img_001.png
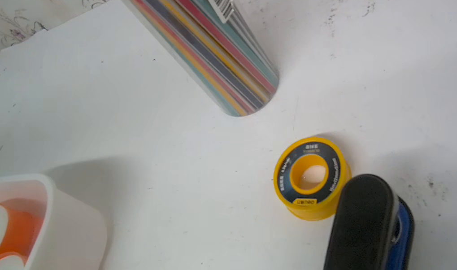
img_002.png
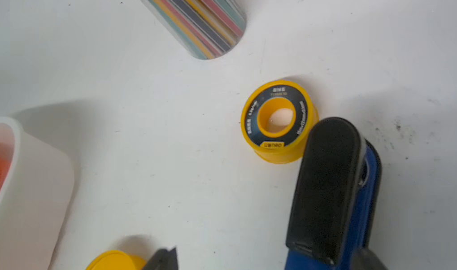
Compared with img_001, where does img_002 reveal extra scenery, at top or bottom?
bottom
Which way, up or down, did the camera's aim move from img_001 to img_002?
down
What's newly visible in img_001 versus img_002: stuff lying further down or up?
up
